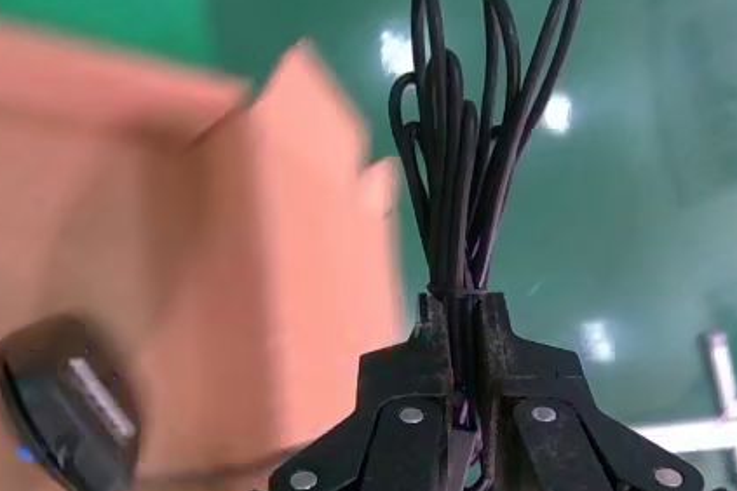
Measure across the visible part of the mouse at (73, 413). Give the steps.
Physical size ≈ 5.1 cm
Opposite edges: (17, 434), (135, 391)
Size in the image = √((135 - 17)² + (434 - 391)²) = 126 px
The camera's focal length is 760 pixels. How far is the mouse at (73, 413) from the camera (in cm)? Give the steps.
Depth = focal length · physical size / size in the image = 760 · 5.1 / 126 = 30.8 cm
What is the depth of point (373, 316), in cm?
47.6
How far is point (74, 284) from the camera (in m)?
0.345
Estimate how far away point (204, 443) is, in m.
0.372
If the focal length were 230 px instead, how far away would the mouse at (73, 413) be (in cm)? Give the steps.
Depth = focal length · physical size / size in the image = 230 · 5.1 / 126 = 9.3 cm
